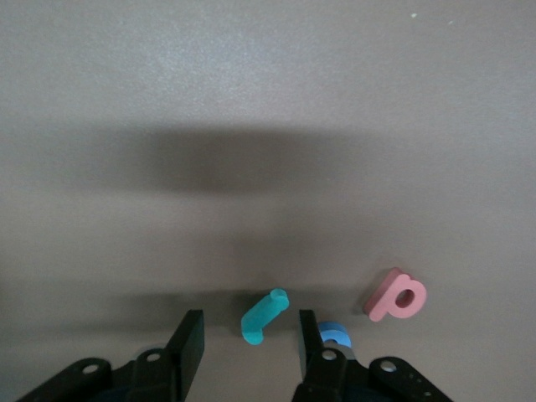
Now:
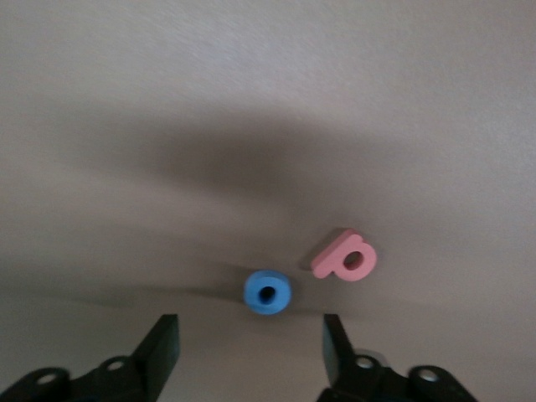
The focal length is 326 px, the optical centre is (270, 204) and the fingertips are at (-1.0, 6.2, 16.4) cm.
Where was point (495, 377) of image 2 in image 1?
out of view
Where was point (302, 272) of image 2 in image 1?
[358, 318]
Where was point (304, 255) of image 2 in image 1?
[357, 301]
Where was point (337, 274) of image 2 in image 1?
[391, 314]
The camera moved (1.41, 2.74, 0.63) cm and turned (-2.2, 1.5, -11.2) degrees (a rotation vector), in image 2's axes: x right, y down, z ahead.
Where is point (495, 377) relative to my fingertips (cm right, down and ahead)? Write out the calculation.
Match in image 1: out of view, so can't triangulate
Depth by eye ~ 21.9 cm
Right of the camera ~ 15.3 cm
Down from the camera ~ 11.7 cm
Offset = (right, down, depth) - fingertips = (15.3, 11.7, 21.9) - (-1.0, 6.2, 16.4) = (16.3, 5.5, 5.5) cm
If I closed now, would that point be between the fingertips? no
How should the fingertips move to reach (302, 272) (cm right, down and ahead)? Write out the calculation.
Match in image 1: (358, 318)
Lens distortion: small
Corrected for the turn = (358, 318) rotated by (2.2, -1.5, 11.2) degrees = (326, 317)
Parallax in y = 317 - 272 = 45 px
Pixels from centre = 317 - 204 = 113 px
Depth = (focal length * move down - pixels from centre * move ahead) / parallax = (326 * 2.74 - 113 * 0.63) / 45 = (893.24 - 71.19) / 45 = 822.05 / 45 = 18.3 cm
Right of the camera = (x - centre x) * depth / focal length = (302 - 270) * 18.3 / 326 = 1.8 cm
Down from the camera = (y - centre y) * depth / focal length = (272 - 204) * 18.3 / 326 = 3.8 cm
Offset = (right, down, depth) - fingertips = (1.8, 3.8, 18.3) - (-1.0, 6.2, 16.4) = (2.8, -2.4, 1.9) cm
If I closed now, would that point be between the fingertips? no
